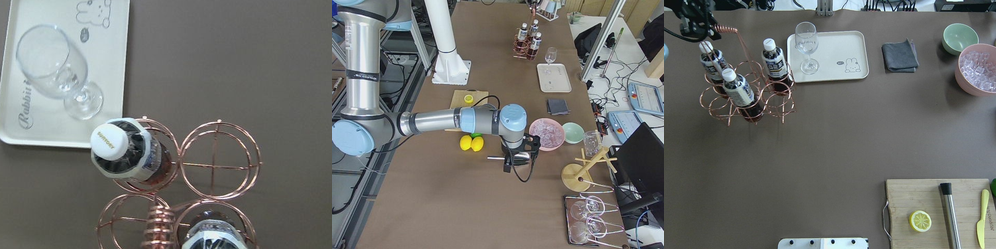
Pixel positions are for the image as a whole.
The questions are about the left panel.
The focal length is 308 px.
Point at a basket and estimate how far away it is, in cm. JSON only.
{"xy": [221, 167], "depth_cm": 47.7}
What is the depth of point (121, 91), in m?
0.506
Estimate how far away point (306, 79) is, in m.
0.481
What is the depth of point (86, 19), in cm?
52.4
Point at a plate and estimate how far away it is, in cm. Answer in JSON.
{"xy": [110, 55], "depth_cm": 51.4}
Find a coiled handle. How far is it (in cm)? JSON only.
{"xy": [157, 240], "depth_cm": 33.7}
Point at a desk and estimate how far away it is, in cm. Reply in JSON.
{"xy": [248, 55], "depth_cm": 49.3}
